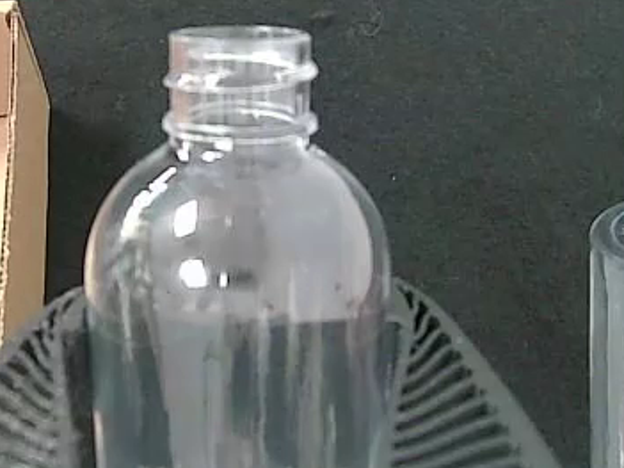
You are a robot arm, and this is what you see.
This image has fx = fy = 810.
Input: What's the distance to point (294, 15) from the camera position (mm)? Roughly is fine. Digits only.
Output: 304
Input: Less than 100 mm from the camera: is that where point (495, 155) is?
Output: no
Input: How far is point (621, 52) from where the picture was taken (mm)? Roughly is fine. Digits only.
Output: 294
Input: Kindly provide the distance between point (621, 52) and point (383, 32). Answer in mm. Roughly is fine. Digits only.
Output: 85
